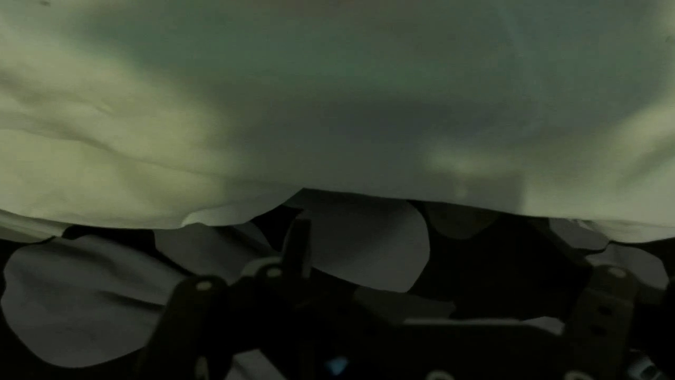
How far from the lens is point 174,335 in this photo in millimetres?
88

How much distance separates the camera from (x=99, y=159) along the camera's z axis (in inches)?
7.80

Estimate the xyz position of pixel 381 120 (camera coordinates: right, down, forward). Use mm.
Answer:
(19, -33, 180)

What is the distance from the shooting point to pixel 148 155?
0.188 meters

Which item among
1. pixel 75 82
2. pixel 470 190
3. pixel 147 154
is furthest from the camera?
pixel 470 190

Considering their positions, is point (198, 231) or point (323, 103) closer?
point (323, 103)

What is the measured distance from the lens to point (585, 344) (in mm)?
79

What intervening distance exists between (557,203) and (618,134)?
49 millimetres

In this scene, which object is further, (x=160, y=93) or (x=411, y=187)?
(x=411, y=187)

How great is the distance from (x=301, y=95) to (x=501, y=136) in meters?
0.103

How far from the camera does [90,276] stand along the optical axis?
255mm

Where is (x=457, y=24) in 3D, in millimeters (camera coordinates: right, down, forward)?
(53, -76, 176)

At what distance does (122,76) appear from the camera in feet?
0.543

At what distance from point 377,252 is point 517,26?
162mm

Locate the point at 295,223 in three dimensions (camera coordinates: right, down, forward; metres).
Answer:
(-0.017, 0.012, 0.149)

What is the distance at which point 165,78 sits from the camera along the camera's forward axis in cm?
16.7

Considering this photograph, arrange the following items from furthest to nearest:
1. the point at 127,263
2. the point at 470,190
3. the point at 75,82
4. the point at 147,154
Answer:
1. the point at 127,263
2. the point at 470,190
3. the point at 147,154
4. the point at 75,82

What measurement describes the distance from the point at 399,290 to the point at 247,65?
0.196 metres

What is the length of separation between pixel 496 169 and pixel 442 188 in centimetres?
3.0

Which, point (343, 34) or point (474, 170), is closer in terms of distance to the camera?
point (343, 34)

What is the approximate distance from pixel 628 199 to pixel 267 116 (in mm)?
211

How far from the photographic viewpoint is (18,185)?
0.205 metres

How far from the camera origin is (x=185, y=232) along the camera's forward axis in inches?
10.34
